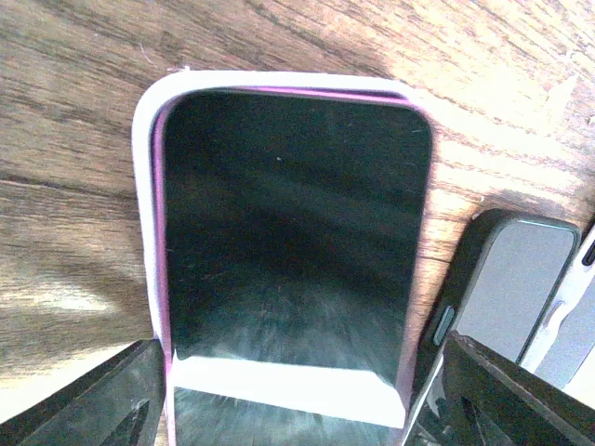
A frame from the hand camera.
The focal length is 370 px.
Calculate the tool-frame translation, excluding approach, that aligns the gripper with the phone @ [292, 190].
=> 0.003 m left and 0.038 m up
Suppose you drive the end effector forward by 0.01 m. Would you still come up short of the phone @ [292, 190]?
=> yes
